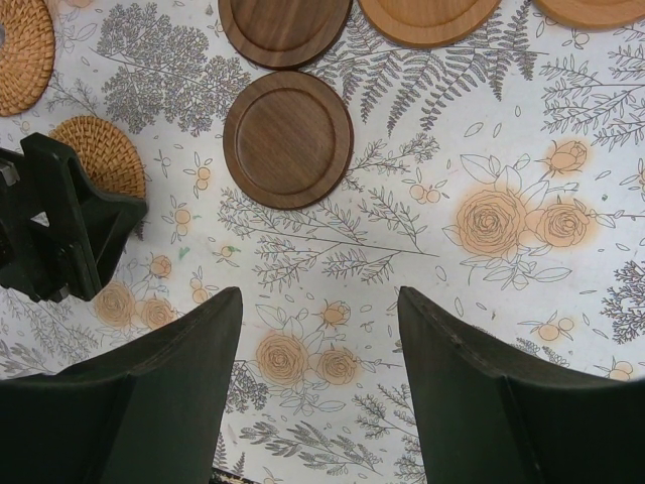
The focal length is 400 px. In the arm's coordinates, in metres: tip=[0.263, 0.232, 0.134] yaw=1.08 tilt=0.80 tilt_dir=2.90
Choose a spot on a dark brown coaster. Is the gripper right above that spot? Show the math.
Dark brown coaster: at (287, 128)
Spot straight below the gripper: (366, 256)
Error right in the image ≈ -0.051 m
Error up in the image ≈ 0.085 m
Image right, in the arm's axes = (cos(yaw), sin(yaw)) = (cos(1.08), sin(1.08)) = (0.471, 0.882)
Image up, in the arm's axes = (-sin(yaw), cos(yaw)) = (-0.882, 0.471)
Move = error right × image right + error up × image up = -0.051 × (0.471, 0.882) + 0.085 × (-0.882, 0.471) = (-0.099, -0.005) m
New position = tip + move = (0.263, 0.232) + (-0.099, -0.005) = (0.164, 0.227) m
Length of the move = √((-0.099)² + (-0.005)²) = 0.099 m
Lined up (within 0.02 m)? 0.099 ≥ 0.02, so no
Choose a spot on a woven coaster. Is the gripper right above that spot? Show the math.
Woven coaster: at (108, 156)
Spot straight below the gripper: (366, 256)
Error right in the image ≈ -0.193 m
Error up in the image ≈ 0.071 m
Image right, in the arm's axes = (cos(yaw), sin(yaw)) = (cos(1.08), sin(1.08)) = (0.471, 0.882)
Image up, in the arm's axes = (-sin(yaw), cos(yaw)) = (-0.882, 0.471)
Move = error right × image right + error up × image up = -0.193 × (0.471, 0.882) + 0.071 × (-0.882, 0.471) = (-0.154, -0.137) m
New position = tip + move = (0.263, 0.232) + (-0.154, -0.137) = (0.109, 0.095) m
Length of the move = √((-0.154)² + (-0.137)²) = 0.206 m
Lined up (within 0.02 m)? 0.206 ≥ 0.02, so no
